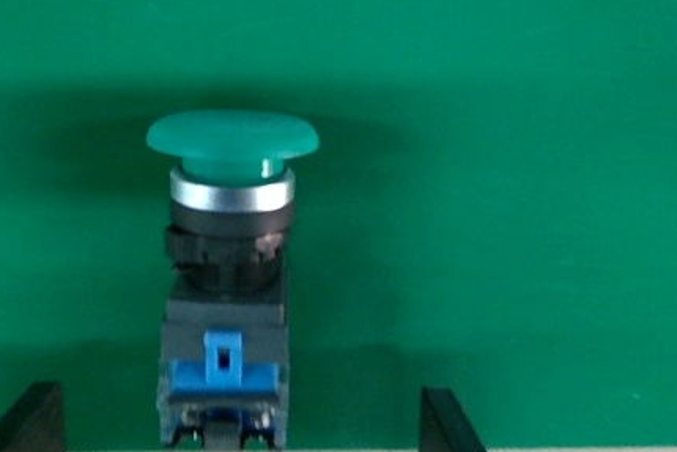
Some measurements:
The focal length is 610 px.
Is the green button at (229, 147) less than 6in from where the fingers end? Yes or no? Yes
